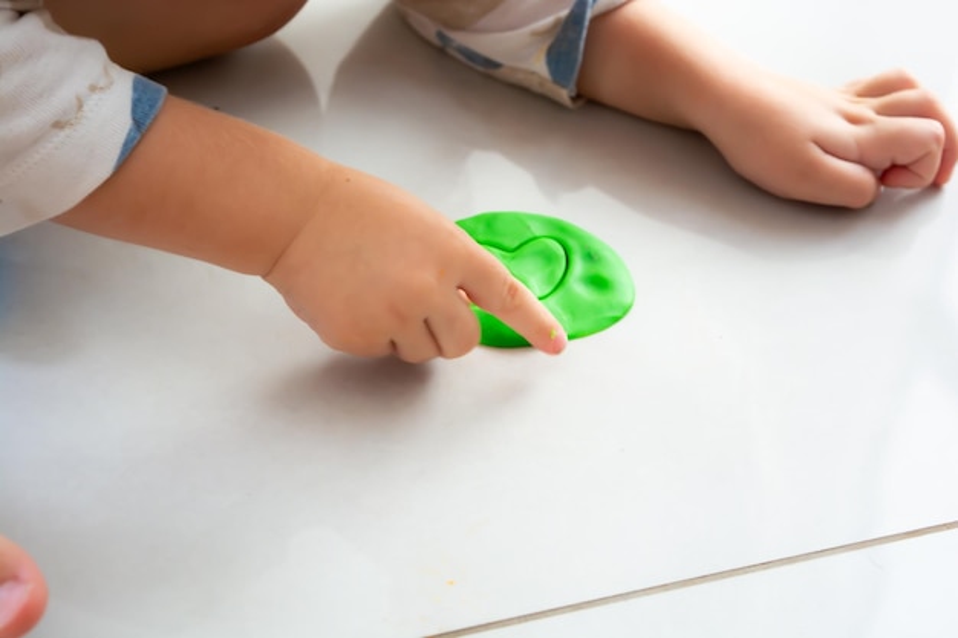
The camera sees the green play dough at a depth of 54 cm.
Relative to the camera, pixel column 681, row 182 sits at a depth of 59 cm.
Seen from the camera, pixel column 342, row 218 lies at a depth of 50 cm.
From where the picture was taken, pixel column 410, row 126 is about 61 cm away.
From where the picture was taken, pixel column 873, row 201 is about 58 cm away.
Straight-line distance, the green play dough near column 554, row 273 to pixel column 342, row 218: 8 cm.
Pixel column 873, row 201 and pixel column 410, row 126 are 17 cm apart.
